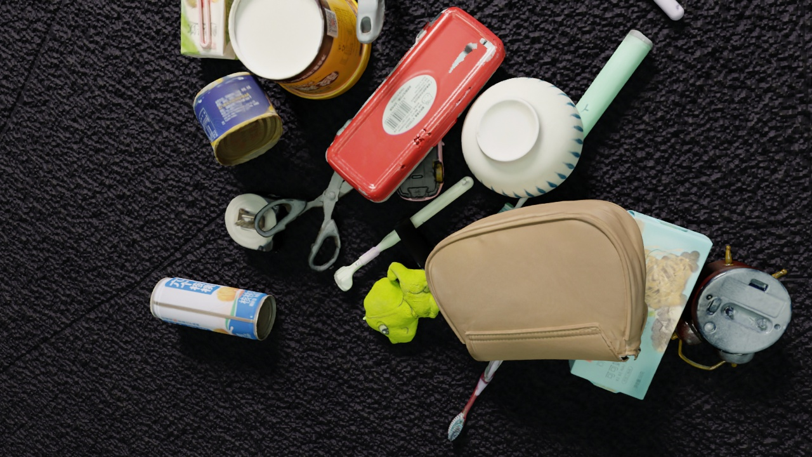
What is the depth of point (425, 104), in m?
0.55
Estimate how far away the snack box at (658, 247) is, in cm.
57.7
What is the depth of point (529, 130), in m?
0.52
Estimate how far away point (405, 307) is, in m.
0.62
